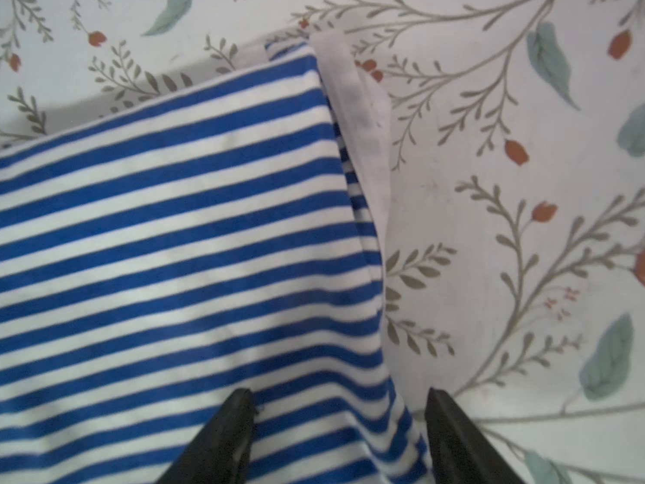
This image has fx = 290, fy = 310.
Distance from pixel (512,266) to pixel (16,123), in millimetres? 229 millimetres
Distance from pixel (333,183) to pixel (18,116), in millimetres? 162 millimetres
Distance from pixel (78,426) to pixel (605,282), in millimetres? 195 millimetres
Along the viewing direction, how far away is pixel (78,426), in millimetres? 108 millimetres
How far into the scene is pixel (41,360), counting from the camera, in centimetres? 10.8 centimetres
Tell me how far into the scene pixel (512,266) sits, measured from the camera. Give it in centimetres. 10.5 centimetres
